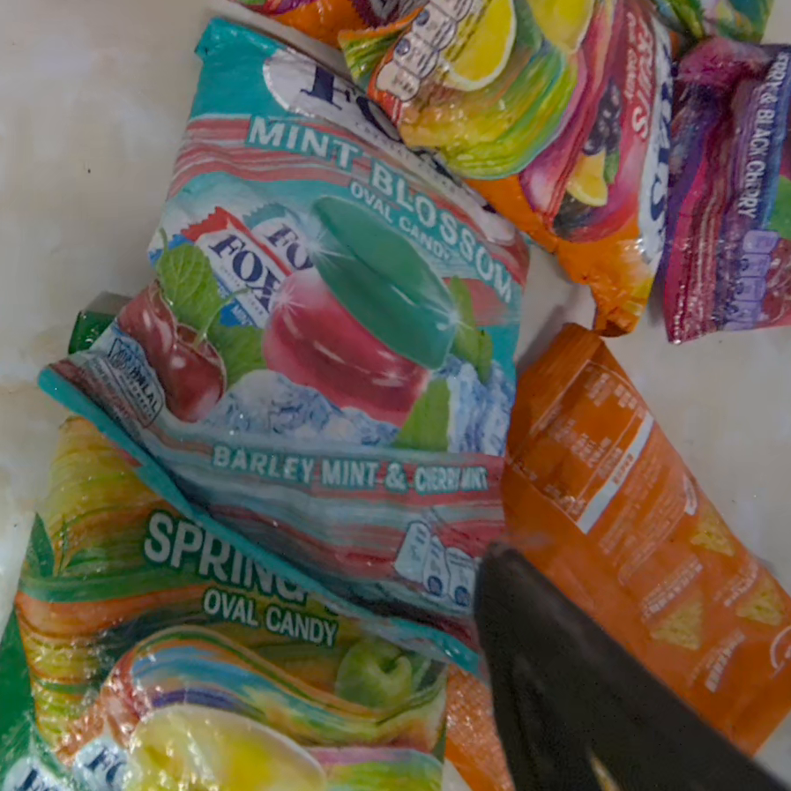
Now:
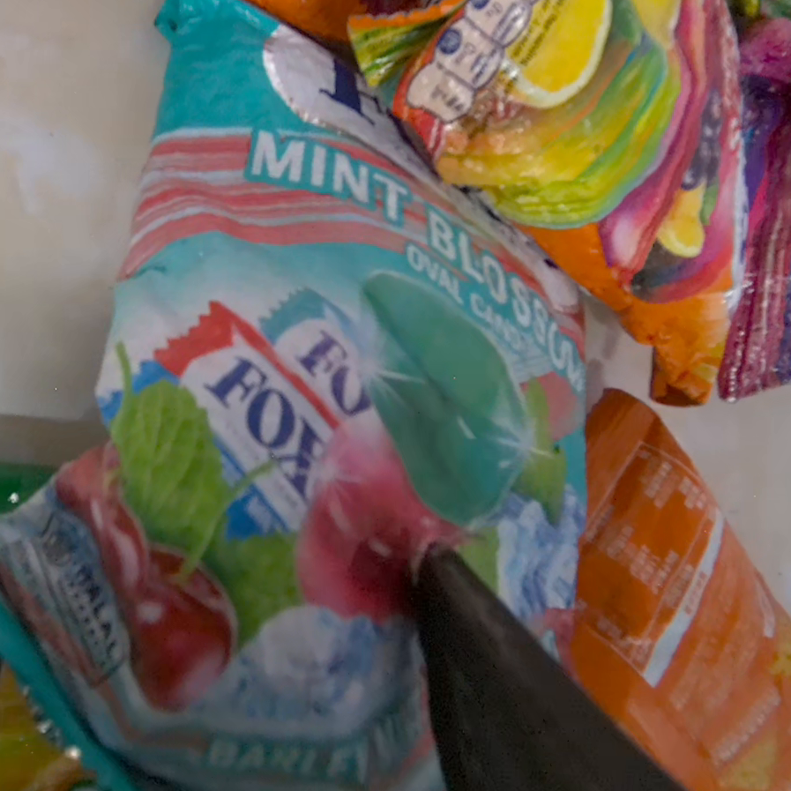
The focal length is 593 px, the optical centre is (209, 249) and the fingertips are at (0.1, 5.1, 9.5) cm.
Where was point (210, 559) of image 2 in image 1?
[210, 335]
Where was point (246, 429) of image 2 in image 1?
[232, 269]
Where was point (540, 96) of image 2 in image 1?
[465, 83]
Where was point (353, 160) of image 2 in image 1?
[318, 133]
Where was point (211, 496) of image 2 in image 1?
[211, 301]
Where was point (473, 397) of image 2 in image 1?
[396, 274]
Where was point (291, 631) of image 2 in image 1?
[258, 382]
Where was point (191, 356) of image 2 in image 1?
[202, 232]
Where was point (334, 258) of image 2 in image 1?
[297, 188]
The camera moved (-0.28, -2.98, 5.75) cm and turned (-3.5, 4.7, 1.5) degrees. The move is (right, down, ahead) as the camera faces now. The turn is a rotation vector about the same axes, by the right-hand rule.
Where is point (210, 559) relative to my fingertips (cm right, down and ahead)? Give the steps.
Same point in image 1: (210, 335)
Lens distortion: small
Without the rotation = (210, 335) rotated by (3.5, -4.7, -1.5) degrees = (163, 299)
Shift in y = 299 - 559 = -260 px
Pixels from centre = 299 - 249 = 50 px
Depth = (focal length · move down - pixels from centre · move ahead) / shift = (593 · (-2.98) - 50 · 5.75) / (-260) = (-1767.14 - 287.5) / (-260) = -2054.64 / (-260) = 7.9 cm
Right of the camera ≈ 0.0 cm
Down from the camera ≈ 3.9 cm
From the fingertips = (right, down, depth) - fingertips = (0.0, 3.9, 7.9) - (0.1, 5.1, 9.5) = (-0.1, -1.2, -1.6) cm
Is that point where the fingertips would close? maybe
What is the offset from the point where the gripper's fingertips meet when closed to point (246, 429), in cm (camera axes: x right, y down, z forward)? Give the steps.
Same point in image 1: (232, 269)
Lens distortion: small
Without the rotation = (232, 269) rotated by (3.5, -4.7, -1.5) degrees = (183, 233)
Shift in y = 233 - 429 = -196 px
Pixels from centre = 233 - 249 = -16 px
Depth = (focal length · move down - pixels from centre · move ahead) / shift = (593 · (-2.98) - (-16) · 5.75) / (-196) = (-1767.14 - (-92)) / (-196) = -1675.14 / (-196) = 8.5 cm
Right of the camera ≈ 0.5 cm
Down from the camera ≈ 2.4 cm
From the fingertips = (right, down, depth) - fingertips = (0.5, 2.4, 8.5) - (0.1, 5.1, 9.5) = (0.4, -2.7, -1.0) cm
Is that point where the fingertips would close? no
